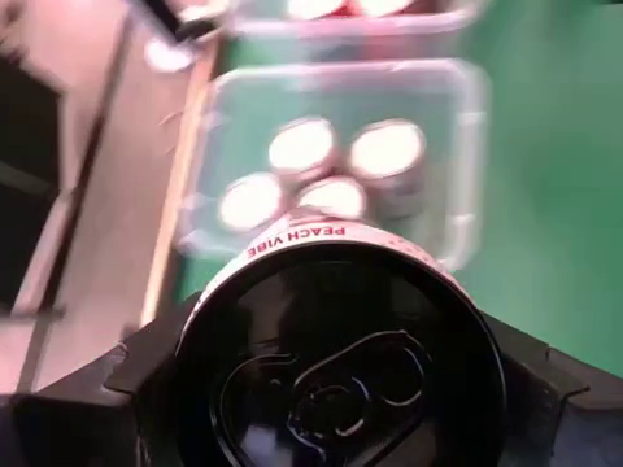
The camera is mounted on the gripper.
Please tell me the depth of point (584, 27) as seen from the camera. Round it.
Relative to the camera, point (584, 27) sits at a depth of 49cm.
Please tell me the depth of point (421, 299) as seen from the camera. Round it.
Relative to the camera, point (421, 299) sits at a depth of 8cm.
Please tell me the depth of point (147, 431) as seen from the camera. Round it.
Relative to the camera, point (147, 431) sits at a depth of 6cm.
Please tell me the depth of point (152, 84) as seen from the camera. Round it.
Relative to the camera, point (152, 84) sits at a depth of 172cm.
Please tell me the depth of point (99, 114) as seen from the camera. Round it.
Relative to the camera, point (99, 114) sits at a depth of 177cm.
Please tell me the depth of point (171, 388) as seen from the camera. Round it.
Relative to the camera, point (171, 388) sits at a depth of 7cm.
